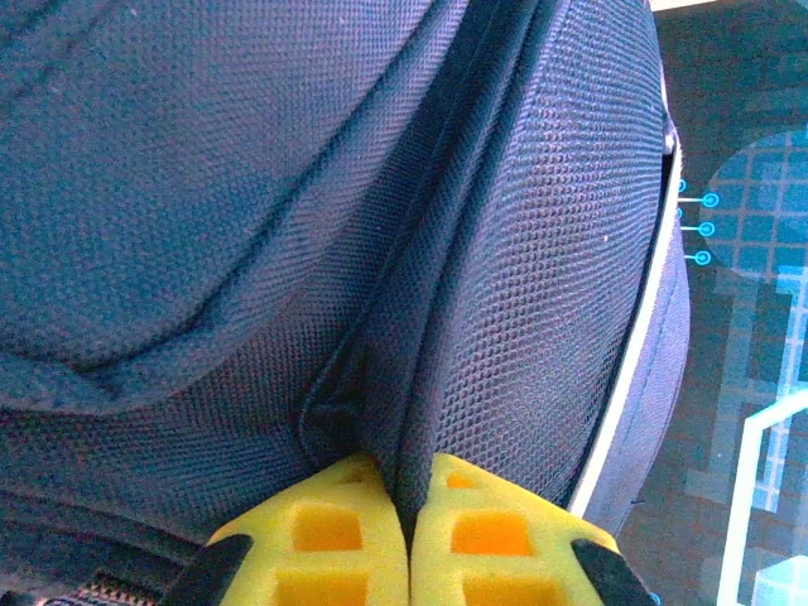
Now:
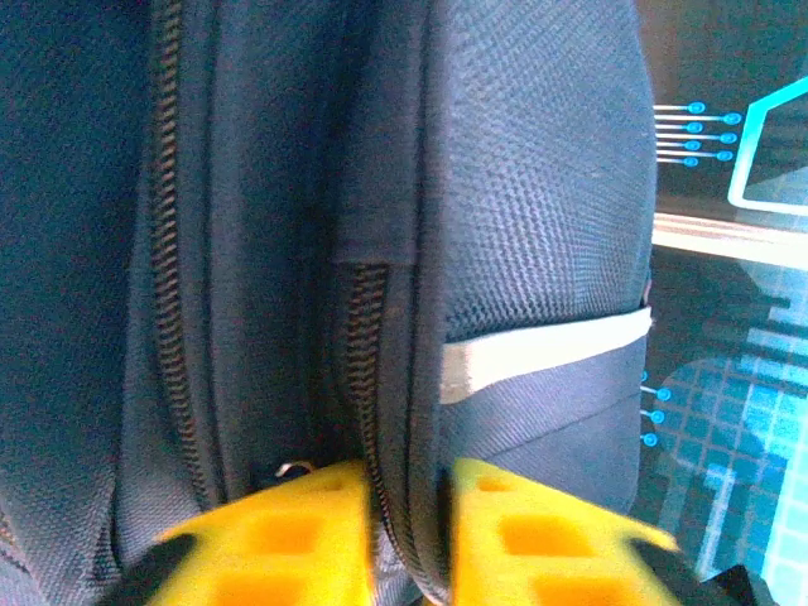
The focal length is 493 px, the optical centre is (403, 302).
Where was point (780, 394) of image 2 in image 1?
out of view
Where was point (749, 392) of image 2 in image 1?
out of view
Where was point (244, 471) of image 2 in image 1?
moved
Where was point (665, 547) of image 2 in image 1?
on the gripper
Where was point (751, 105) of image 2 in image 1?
out of view
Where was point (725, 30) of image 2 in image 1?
out of view
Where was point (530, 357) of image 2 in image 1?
out of view
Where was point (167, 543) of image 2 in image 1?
on the gripper
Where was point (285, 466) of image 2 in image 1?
moved
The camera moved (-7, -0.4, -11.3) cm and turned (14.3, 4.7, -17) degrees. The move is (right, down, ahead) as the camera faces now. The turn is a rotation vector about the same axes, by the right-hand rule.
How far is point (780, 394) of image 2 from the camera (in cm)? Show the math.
In image 1: out of view, so can't triangulate
Depth ≈ 70.3 cm
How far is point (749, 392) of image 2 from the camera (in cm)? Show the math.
In image 1: out of view, so can't triangulate
Depth ≈ 72.0 cm
